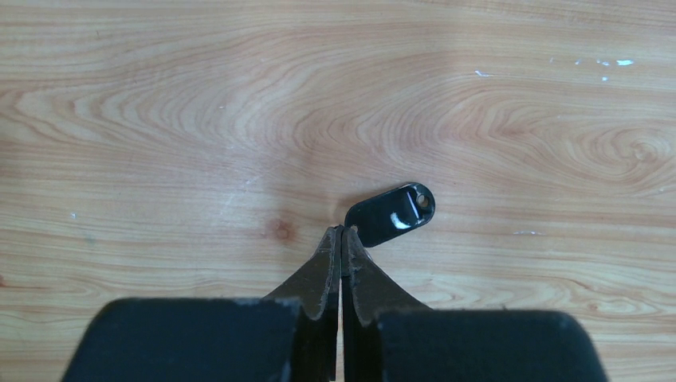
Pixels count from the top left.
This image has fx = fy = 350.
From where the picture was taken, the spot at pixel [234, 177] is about 6.4 in away.
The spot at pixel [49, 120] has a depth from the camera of 5.9 in.
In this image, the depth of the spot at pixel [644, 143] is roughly 7.4 in.
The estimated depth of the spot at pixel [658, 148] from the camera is 7.4 in.
